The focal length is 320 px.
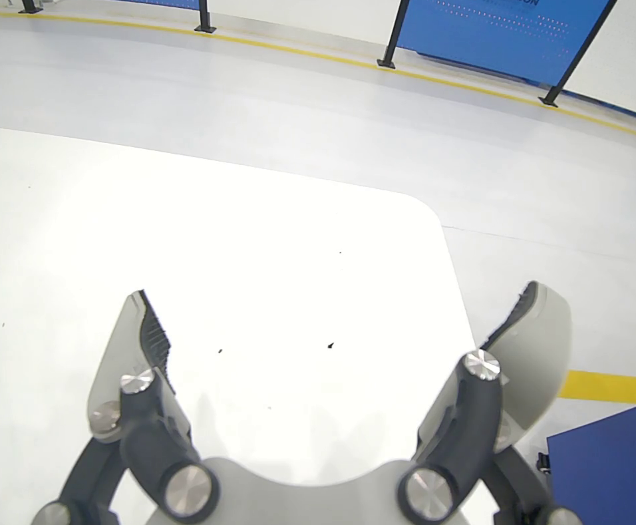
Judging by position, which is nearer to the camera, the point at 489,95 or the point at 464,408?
the point at 464,408

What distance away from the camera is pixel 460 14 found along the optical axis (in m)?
2.260

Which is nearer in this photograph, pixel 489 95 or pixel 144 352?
pixel 144 352

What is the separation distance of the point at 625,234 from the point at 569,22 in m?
1.722

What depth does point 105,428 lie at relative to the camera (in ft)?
0.246

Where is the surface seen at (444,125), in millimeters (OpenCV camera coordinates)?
(798, -881, 2045)

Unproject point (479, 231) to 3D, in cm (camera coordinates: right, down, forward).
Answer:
(73.2, -14.0, 145.1)

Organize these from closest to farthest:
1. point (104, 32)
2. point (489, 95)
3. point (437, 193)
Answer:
1. point (437, 193)
2. point (104, 32)
3. point (489, 95)

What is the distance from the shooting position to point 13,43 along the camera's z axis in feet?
6.360

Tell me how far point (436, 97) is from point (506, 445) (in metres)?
2.658

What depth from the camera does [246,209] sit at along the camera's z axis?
37.0 centimetres

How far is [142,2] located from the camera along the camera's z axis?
2288 mm

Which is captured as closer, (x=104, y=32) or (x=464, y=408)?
(x=464, y=408)

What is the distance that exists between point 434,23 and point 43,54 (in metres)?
2.622

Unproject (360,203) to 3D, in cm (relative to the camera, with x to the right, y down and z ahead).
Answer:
(4.9, -7.4, 41.1)

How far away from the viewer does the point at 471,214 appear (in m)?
1.518

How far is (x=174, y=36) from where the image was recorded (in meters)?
2.291

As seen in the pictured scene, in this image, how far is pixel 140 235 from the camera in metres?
0.322

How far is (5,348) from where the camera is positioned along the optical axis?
0.229 m

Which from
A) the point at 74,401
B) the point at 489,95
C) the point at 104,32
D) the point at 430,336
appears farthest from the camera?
the point at 489,95

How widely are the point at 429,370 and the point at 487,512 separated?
10.8 centimetres

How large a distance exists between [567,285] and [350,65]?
2095mm

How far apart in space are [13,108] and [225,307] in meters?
2.026
